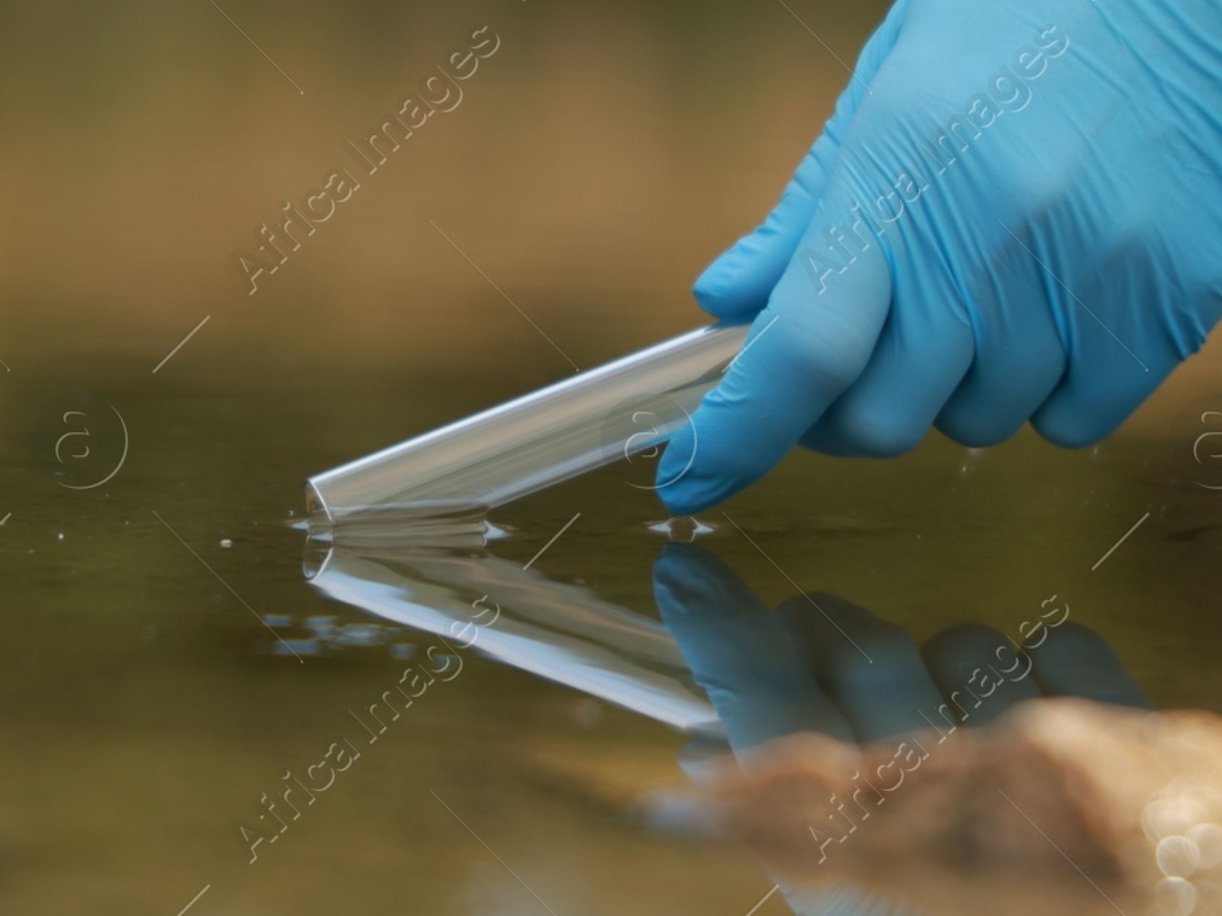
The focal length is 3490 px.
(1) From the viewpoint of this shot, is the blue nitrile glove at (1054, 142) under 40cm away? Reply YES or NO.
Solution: NO
